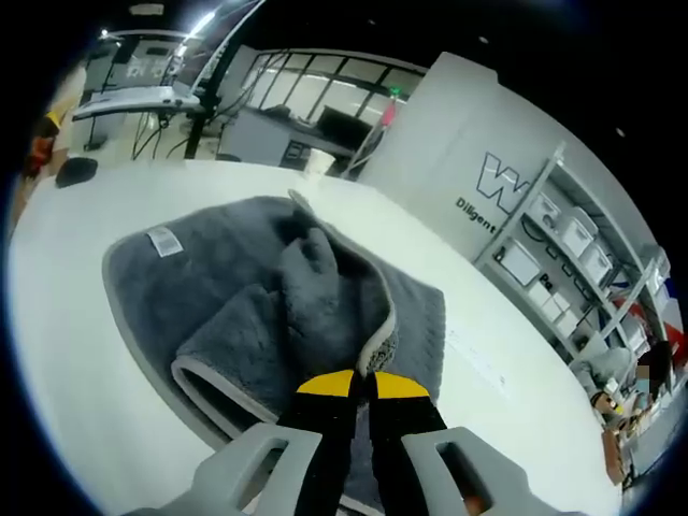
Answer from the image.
Where along the depth axis is point (294, 357), counting from the camera? I need it in cm. Number only.

14.7

Out of point (170, 214) and point (466, 95), which is closer in?

point (170, 214)

I'm trying to tell which is farther from the camera, point (196, 160) or point (543, 228).

point (543, 228)

Estimate the camera's range to point (235, 217). I need it in cm. Number only.

27.4

Any idea how far point (450, 327) is from point (543, 228)? I need it in cm. Number only.

173.6

Is point (450, 327) nearer than 26 cm to the camera or not? (yes/no)

No.

